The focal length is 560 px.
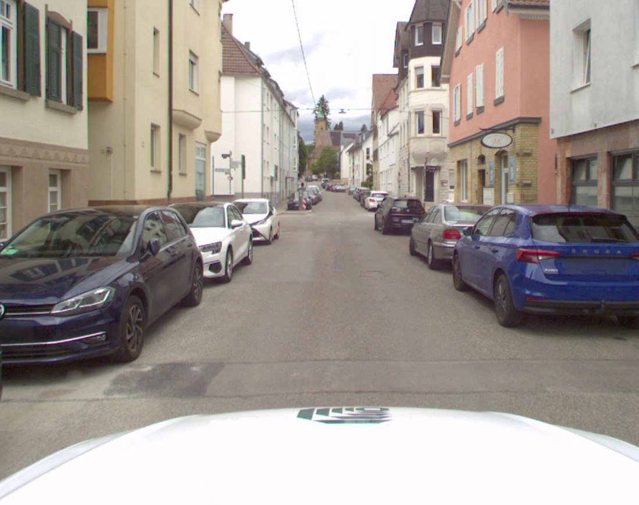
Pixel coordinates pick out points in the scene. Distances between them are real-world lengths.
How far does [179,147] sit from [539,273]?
1640 cm

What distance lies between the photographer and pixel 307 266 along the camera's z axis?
481 inches

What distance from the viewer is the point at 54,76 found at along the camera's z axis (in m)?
11.2

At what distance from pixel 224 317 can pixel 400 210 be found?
15501 mm

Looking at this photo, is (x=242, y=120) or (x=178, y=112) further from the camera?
(x=242, y=120)

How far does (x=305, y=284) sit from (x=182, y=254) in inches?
118

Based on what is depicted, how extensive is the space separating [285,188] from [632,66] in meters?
55.3

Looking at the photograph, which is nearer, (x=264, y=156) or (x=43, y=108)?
(x=43, y=108)

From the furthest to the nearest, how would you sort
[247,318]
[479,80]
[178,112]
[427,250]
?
[479,80], [178,112], [427,250], [247,318]

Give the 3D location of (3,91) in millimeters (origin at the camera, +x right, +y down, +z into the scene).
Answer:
(-5331, -2689, 9407)

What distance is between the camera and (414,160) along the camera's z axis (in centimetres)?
4169

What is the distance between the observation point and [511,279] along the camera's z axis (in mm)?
6398

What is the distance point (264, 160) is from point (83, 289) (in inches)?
1549

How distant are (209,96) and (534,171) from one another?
45.6 ft

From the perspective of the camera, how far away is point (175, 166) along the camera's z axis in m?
19.7

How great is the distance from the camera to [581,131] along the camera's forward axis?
40.8 feet

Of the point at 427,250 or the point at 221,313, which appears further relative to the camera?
the point at 427,250

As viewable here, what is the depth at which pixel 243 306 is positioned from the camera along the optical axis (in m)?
8.04

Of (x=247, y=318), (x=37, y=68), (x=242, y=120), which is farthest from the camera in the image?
(x=242, y=120)

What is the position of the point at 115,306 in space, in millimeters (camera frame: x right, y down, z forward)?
(-1837, 466, 5215)

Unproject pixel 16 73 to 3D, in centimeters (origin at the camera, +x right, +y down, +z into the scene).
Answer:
(-547, -319, 1004)

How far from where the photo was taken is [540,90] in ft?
55.3

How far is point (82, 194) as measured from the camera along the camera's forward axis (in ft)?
41.6
